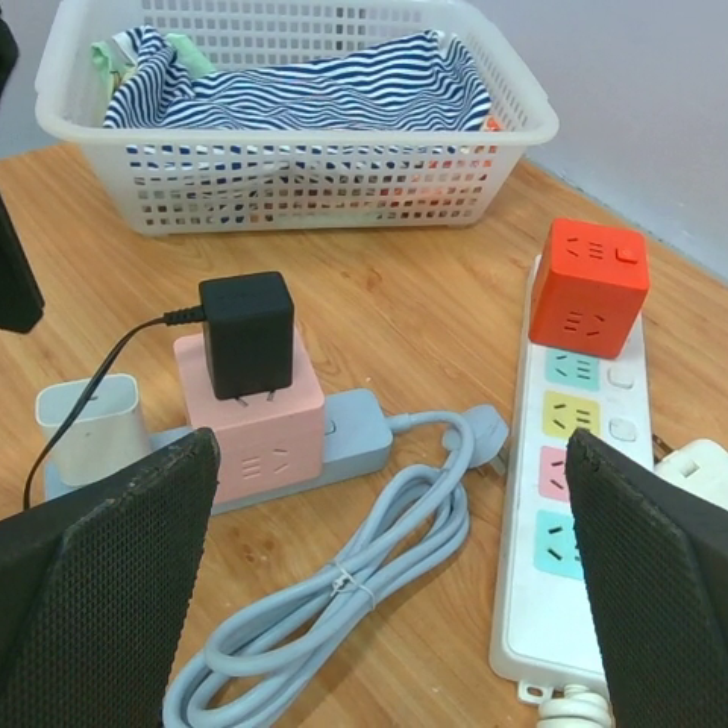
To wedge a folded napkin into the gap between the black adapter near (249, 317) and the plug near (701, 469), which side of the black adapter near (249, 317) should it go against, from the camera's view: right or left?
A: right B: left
A
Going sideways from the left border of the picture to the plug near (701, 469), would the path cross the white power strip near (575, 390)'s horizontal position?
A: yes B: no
A
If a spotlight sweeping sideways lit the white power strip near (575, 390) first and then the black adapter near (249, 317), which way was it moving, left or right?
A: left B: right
A
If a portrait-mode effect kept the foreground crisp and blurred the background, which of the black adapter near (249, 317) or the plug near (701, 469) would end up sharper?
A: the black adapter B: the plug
A
